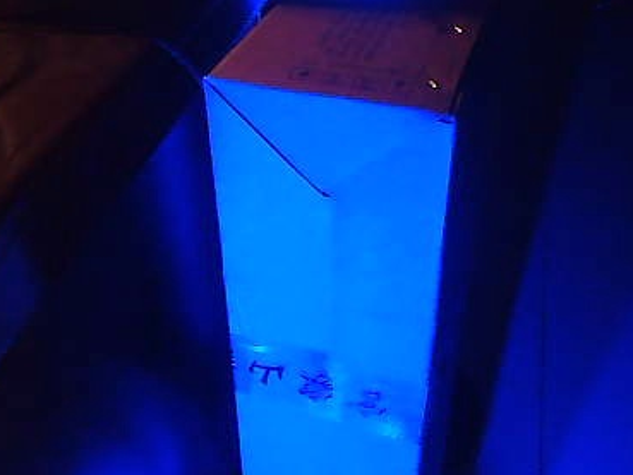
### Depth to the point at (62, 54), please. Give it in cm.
Around 43.6 cm.

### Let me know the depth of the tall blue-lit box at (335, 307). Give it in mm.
Around 406 mm.

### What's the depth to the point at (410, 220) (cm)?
Around 35.8 cm.

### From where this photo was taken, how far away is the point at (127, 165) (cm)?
Around 41.9 cm.

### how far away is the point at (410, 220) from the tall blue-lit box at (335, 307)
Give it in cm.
Around 7.3 cm.

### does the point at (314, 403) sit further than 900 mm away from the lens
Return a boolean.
False

